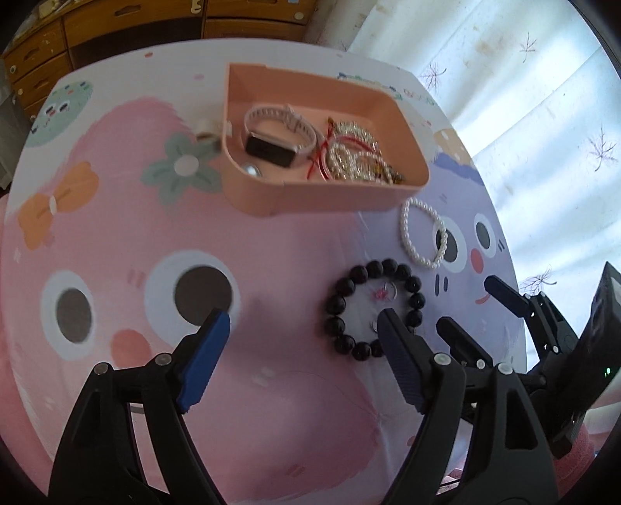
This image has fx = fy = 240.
1. How far does the camera sit from pixel (109,292)? Reply in plain English.
Roughly 12.6 centimetres from the viewpoint.
2. Figure out whether pixel (282,331) or pixel (465,242) is nearer the camera. Reply in plain English.
That would be pixel (282,331).
3. Find the distance between pixel (145,81) and the camera. Reply in plain English.
It's roughly 18.2 centimetres from the lens.
